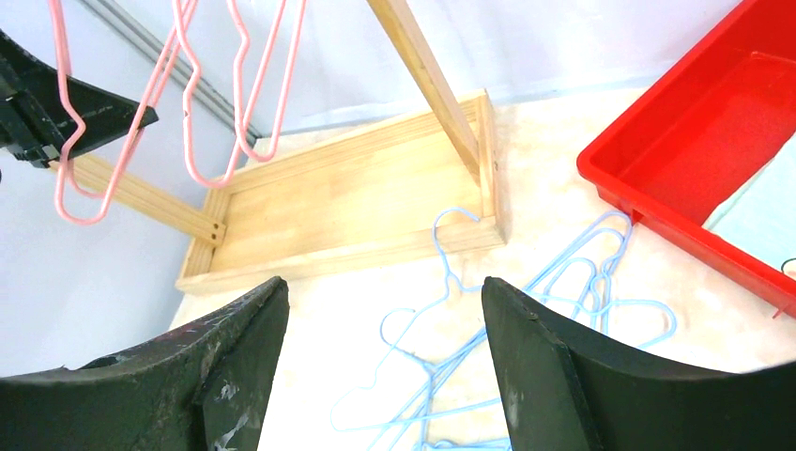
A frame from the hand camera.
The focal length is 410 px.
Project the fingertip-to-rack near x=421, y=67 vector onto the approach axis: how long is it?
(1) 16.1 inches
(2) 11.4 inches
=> (2)
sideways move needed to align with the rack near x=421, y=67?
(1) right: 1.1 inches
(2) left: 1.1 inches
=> (1)
